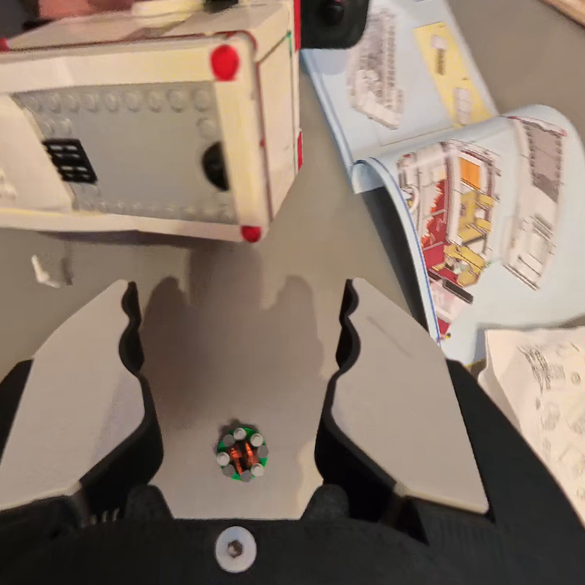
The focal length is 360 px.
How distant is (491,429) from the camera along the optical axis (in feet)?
0.25

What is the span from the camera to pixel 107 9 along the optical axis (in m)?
0.19

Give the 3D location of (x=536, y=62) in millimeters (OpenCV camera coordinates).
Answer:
(189, -183, 323)

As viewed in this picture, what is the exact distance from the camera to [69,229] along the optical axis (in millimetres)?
148

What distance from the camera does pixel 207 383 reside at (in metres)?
0.23

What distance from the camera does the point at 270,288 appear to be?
0.824 feet

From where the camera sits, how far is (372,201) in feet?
0.91

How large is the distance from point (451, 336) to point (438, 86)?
19.2cm

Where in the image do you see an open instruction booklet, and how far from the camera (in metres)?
[486,199], 0.244 metres

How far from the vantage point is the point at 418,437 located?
7.3 cm

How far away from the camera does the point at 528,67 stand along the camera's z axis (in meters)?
0.32

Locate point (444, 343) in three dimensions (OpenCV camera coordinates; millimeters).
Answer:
(98, 35, 254)

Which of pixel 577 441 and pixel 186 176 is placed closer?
pixel 186 176

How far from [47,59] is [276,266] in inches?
6.81

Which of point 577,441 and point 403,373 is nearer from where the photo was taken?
point 403,373

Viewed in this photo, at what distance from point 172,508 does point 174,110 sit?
22.3cm

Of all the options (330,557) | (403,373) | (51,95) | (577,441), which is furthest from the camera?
(577,441)
